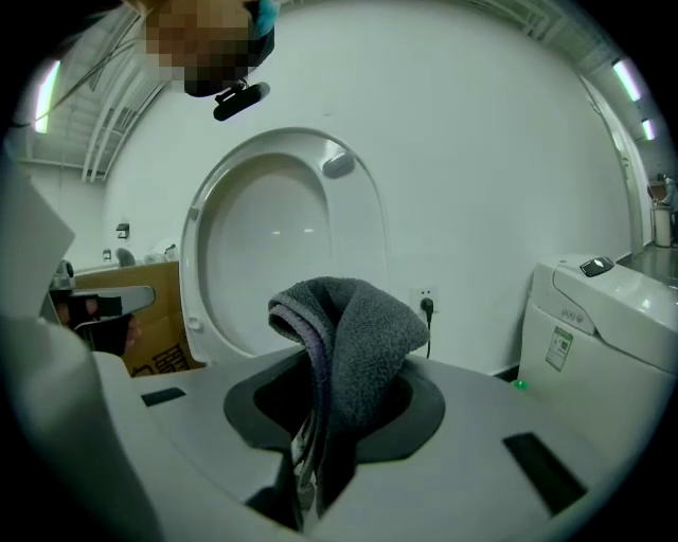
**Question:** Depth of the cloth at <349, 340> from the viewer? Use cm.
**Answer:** 7

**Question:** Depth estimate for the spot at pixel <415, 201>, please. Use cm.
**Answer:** 37

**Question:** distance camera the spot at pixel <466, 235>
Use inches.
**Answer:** 14

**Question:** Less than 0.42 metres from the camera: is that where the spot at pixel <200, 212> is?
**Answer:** yes

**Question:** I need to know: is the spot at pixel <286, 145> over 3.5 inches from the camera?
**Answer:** yes

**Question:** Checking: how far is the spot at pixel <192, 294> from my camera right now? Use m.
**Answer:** 0.23

